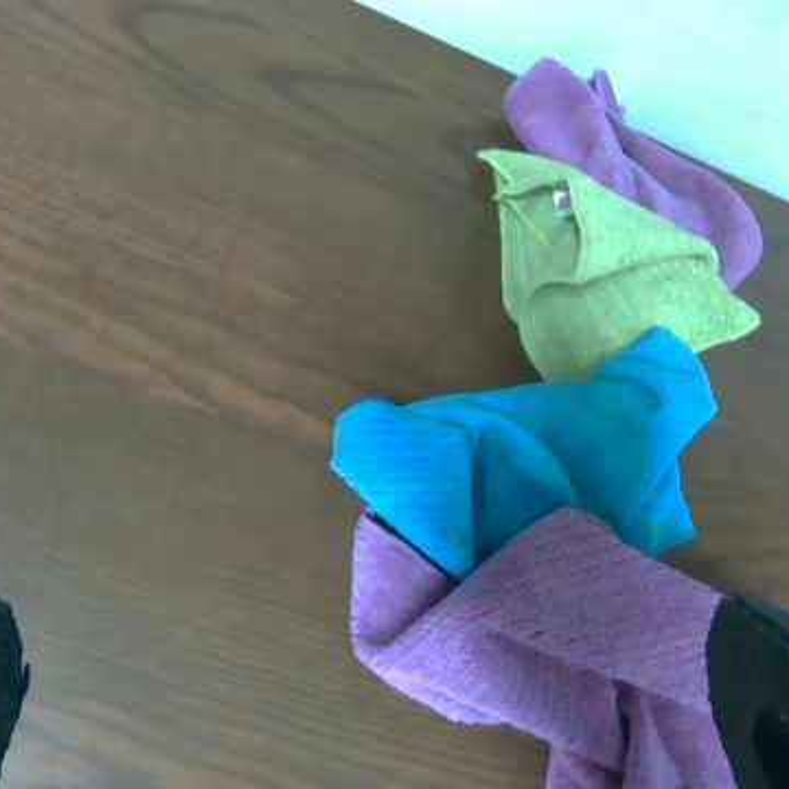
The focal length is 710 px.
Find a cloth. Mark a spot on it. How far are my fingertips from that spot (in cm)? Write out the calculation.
Where the fingertips would meet: pixel (351, 652), depth ≈ 9.5 cm
Cloth: pixel (562, 108), depth ≈ 50.3 cm
Ahead = object depth - fingertip depth = 50.3 - 9.5 = 40.8 cm
Right of the fingertips ≈ 14.9 cm
Down from the fingertips ≈ -23.5 cm
Straight-line distance = √(ahead² + right² + down²) = √(40.8² + 14.9² + (-23.5)²) = 49.4 cm
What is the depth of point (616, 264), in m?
0.409
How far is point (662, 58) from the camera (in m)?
0.529
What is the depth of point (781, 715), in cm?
7.6
